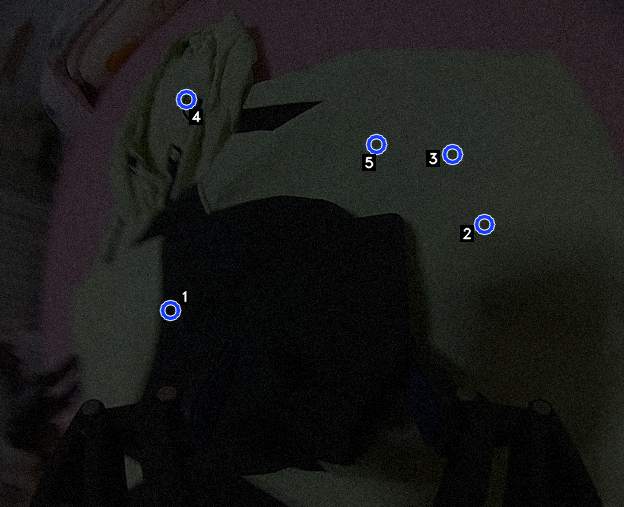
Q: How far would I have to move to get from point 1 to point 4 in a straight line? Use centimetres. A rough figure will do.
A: 20cm.
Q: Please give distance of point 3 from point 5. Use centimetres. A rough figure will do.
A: 4cm.
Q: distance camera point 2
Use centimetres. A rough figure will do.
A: 10cm.
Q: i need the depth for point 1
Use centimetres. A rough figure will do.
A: 18cm.
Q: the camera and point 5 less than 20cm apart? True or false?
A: True.
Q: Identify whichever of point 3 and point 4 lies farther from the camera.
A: Point 4.
